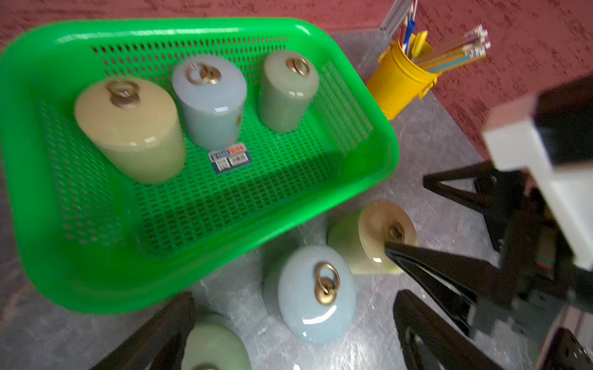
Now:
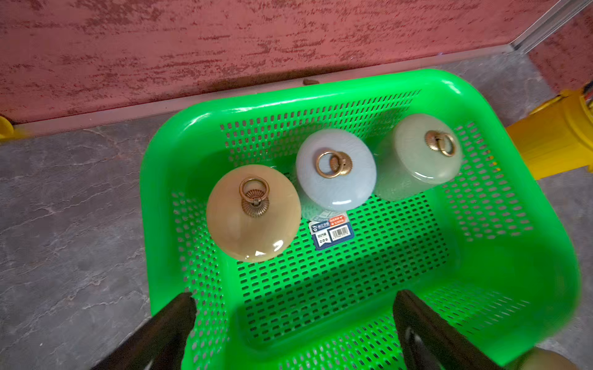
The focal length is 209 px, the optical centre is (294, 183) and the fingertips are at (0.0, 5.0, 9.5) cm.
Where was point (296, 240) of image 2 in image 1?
[196, 167]
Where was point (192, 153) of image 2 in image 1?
[66, 77]
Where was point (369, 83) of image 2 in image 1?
[239, 22]
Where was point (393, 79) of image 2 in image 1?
[260, 22]
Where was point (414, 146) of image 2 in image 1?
[278, 69]
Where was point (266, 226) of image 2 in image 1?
[138, 120]
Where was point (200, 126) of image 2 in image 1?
[68, 46]
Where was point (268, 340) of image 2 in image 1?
[170, 249]
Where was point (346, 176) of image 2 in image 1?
[215, 84]
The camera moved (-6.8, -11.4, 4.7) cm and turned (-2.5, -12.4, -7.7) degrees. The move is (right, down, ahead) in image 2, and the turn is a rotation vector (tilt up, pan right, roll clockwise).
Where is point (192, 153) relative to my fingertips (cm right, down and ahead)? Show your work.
In image 1: (66, 77)
Lens distortion: small
Without the rotation = (66, 77) rotated by (2.5, 12.4, 7.7) degrees = (157, 62)
Parallax in y = 62 - 153 = -91 px
Pixels from centre = 62 - 183 = -121 px
Depth = (focal length * move down - pixels from centre * move ahead) / parallax = (209 * (-11.4) - (-121) * 4.7) / (-91) = (-2382.6 - (-568.7)) / (-91) = -1813.9 / (-91) = 19.9 cm
Right of the camera ~ -9.7 cm
Down from the camera ~ -2.7 cm
Offset = (right, down, depth) - fingertips = (-9.7, -2.7, 19.9) - (0.0, 5.0, 9.5) = (-9.7, -7.7, 10.4) cm
Between the fingers? no
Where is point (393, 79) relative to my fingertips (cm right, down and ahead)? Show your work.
In image 1: (260, 22)
Lens distortion: small, but non-square pixels can throw off triangulation
Estimated depth ~ 23.6 cm
Right of the camera ~ 11.3 cm
Down from the camera ~ -11.0 cm
Offset = (right, down, depth) - fingertips = (11.3, -11.0, 23.6) - (0.0, 5.0, 9.5) = (11.3, -16.0, 14.1) cm
Between the fingers? no
